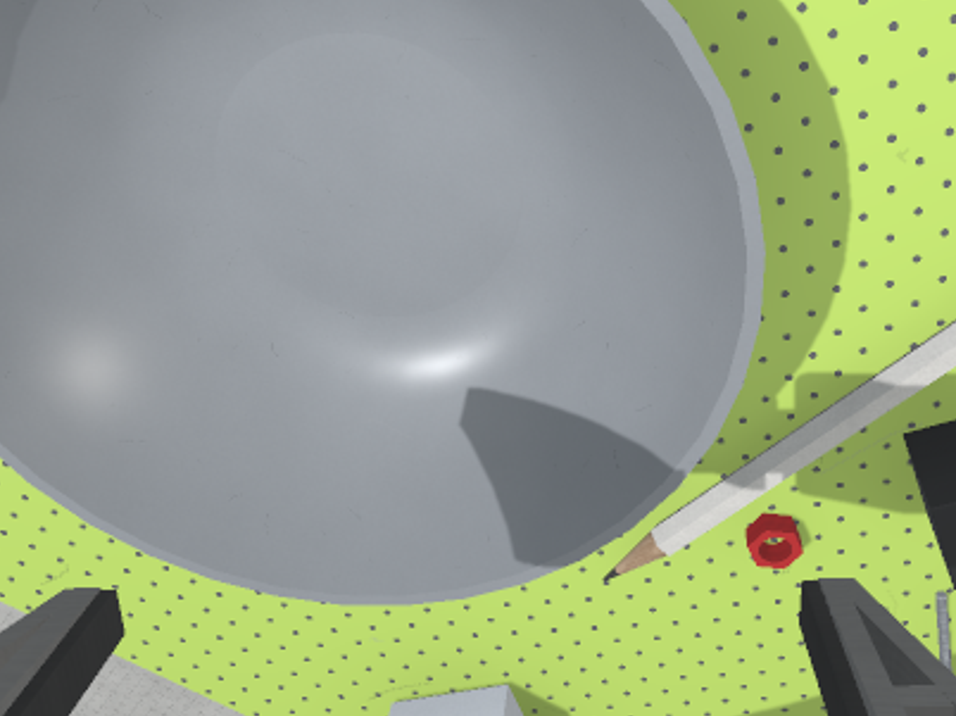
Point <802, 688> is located 18.5 cm from the end effector's fingertips.
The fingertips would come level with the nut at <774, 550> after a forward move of 10.4 cm.
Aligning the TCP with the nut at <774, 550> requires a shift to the right.
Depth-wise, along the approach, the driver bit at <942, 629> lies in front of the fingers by 10.7 cm.
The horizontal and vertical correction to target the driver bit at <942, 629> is 11.6 cm to the right and 8.9 cm down.
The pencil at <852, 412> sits 11.9 cm from the gripper's fingertips.
